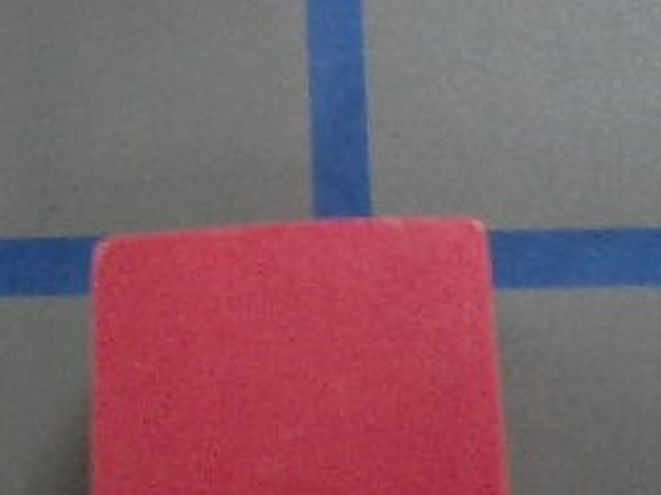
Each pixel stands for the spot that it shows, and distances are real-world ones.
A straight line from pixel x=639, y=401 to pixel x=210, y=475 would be 0.082 metres long.
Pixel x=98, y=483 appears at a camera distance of 0.145 metres.
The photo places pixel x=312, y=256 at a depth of 0.151 metres.
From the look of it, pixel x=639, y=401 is 0.195 metres from the camera.
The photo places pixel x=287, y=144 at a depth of 0.204 metres.
